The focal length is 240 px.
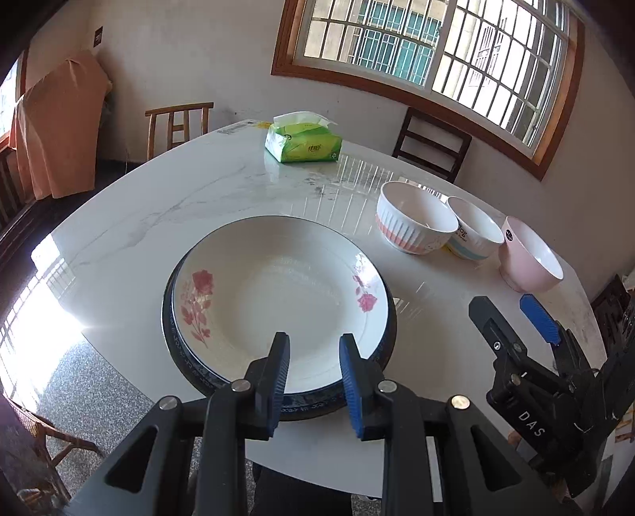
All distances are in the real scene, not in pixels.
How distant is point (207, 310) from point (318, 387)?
0.10 meters

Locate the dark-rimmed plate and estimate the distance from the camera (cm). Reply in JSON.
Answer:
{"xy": [380, 349], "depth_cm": 16.8}

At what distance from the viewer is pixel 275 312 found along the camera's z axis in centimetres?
19.7

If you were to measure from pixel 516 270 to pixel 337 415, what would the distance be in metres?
0.33

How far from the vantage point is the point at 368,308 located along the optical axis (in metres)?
0.20

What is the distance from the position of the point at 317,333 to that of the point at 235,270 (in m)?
0.09

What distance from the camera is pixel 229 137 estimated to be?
1.627ft

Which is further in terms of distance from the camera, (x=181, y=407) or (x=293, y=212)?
(x=293, y=212)

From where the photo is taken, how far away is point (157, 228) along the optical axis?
255 millimetres

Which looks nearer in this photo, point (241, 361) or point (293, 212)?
point (241, 361)

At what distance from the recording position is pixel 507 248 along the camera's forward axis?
11.14 inches

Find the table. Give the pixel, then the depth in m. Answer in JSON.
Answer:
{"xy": [159, 206], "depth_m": 0.284}

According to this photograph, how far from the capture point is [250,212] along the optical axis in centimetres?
30.3

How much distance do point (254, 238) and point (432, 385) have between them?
0.22 meters

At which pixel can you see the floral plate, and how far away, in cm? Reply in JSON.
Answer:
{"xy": [278, 294], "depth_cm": 20.9}

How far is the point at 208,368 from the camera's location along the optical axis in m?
0.13

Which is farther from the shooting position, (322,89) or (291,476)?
(322,89)

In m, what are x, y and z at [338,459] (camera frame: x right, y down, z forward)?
(0.018, 0.133, 0.137)

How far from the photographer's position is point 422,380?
18.9 cm

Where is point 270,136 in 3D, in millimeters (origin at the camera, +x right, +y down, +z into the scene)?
(-84, -271, 421)
